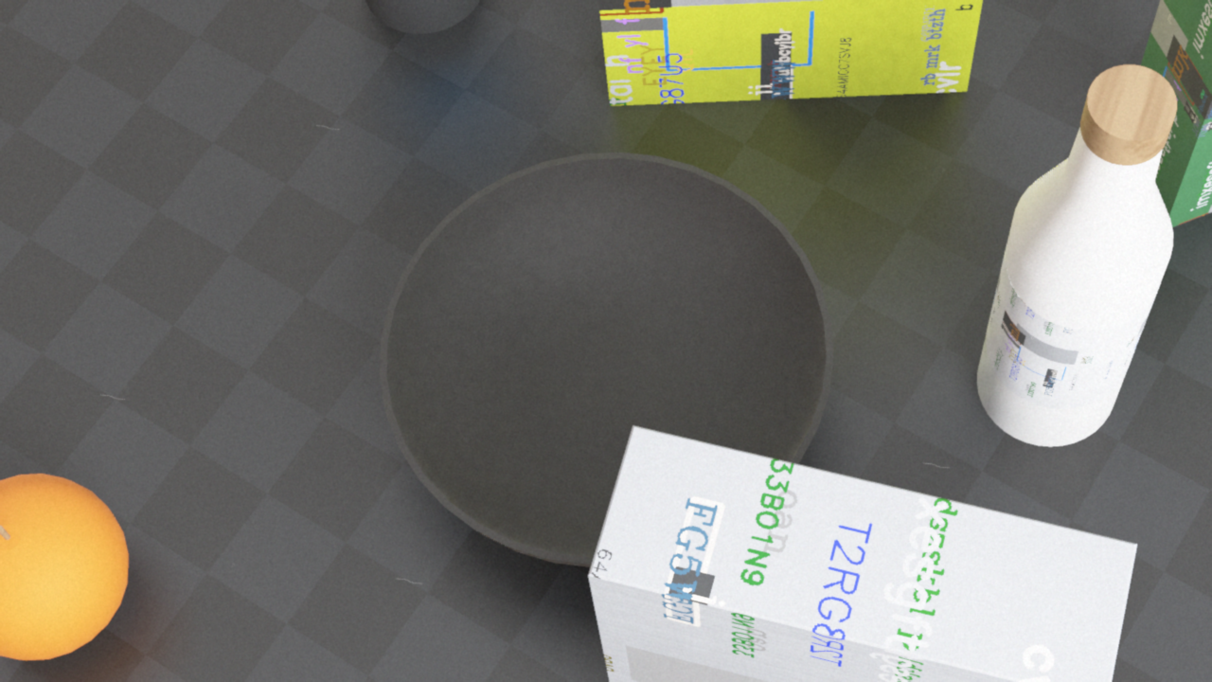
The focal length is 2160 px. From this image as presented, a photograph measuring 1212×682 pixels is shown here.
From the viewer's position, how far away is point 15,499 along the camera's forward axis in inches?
34.23

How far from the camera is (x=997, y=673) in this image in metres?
0.674

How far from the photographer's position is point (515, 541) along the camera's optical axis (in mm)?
879

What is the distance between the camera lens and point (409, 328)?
3.031ft

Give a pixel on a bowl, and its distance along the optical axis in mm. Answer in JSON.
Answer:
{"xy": [597, 341], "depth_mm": 956}

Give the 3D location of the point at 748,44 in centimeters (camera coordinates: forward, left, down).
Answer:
(96.6, -6.4, -13.3)

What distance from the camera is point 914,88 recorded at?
100.0 centimetres

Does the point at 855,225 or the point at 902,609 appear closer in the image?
the point at 902,609

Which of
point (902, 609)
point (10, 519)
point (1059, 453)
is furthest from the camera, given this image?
point (1059, 453)

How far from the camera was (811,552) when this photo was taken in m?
0.694

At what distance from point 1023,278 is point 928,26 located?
0.180 metres

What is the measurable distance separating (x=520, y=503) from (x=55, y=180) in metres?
0.282

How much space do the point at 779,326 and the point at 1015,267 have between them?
139mm

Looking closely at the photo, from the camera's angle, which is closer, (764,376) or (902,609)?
(902,609)

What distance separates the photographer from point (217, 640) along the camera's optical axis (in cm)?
91.0

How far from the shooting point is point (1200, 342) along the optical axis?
0.943 m

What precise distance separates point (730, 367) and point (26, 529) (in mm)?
304

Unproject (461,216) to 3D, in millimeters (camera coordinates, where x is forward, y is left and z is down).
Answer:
(931, 62, -54)
